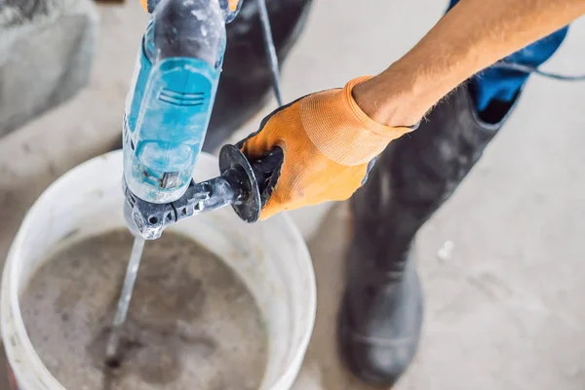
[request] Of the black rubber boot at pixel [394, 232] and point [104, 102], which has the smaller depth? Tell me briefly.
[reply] The nearer one is the black rubber boot at pixel [394, 232].
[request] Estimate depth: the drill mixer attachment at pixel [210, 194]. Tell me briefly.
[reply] It's about 76.2 cm away.
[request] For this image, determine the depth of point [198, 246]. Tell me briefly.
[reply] 109.5 cm, roughly.
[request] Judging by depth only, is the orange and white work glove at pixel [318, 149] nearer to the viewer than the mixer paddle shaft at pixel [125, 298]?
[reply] yes
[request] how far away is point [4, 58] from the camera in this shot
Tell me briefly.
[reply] The depth is 102.8 cm.
